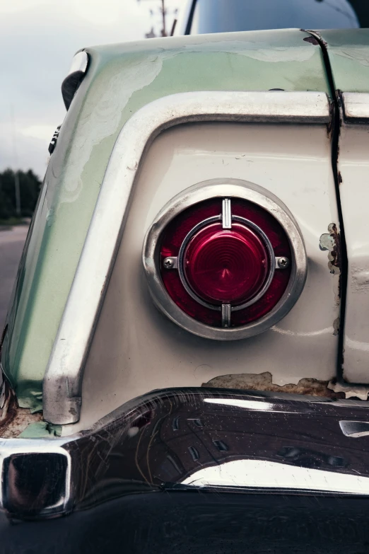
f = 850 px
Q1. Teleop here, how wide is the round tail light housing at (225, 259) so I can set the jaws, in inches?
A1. 6.5 inches.

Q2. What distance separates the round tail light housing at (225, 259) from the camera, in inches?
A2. 33.6 inches.

